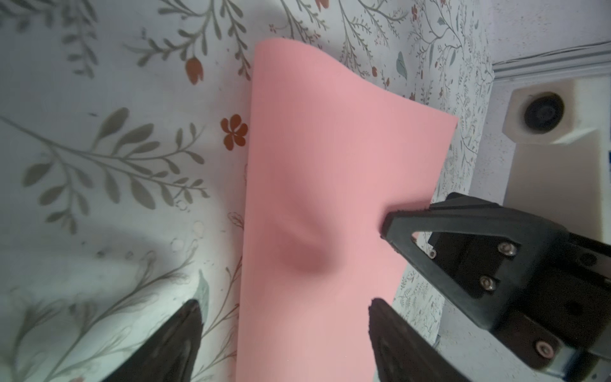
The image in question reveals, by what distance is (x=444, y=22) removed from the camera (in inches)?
11.12

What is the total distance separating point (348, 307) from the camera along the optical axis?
0.141m

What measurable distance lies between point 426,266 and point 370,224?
0.130 feet

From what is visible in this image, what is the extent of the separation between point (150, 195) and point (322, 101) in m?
0.087

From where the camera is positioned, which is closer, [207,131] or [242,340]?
[207,131]

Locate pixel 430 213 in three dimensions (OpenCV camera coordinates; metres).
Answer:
(0.084, 0.013, 0.125)

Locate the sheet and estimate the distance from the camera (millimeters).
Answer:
(324, 158), 108 millimeters

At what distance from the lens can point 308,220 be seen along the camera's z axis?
0.371 ft

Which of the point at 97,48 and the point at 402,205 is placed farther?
the point at 402,205

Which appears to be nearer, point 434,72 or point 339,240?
point 339,240

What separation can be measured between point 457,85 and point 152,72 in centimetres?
46.4

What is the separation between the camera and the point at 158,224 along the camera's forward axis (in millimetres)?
97

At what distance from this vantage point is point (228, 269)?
0.411 feet

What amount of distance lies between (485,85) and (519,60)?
15.7 centimetres

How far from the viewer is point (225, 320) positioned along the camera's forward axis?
12.9cm

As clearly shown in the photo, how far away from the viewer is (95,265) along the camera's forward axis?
0.085 m

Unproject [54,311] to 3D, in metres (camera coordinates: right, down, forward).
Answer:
(-0.086, 0.043, 0.079)

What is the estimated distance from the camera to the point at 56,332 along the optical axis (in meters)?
0.080
